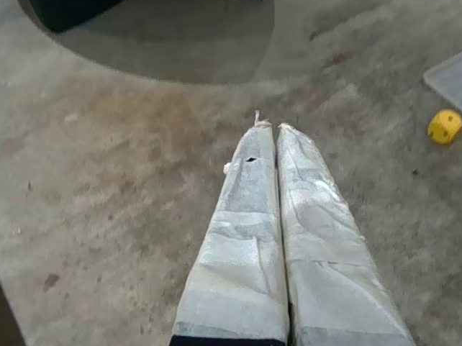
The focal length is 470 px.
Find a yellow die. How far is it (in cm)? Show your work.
Position in the image: (445, 126)
Edge pixels: (433, 141), (456, 112)
Span in pixels = √((456 - 433)² + (141 - 112)²) = 37 px
Physical span ≈ 7.0 cm
Distance = focal length · physical span / span in pixels = 470 · 7.0 / 37 = 88.9 cm
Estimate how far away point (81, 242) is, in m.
0.79
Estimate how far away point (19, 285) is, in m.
0.74
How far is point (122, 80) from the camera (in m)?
1.02
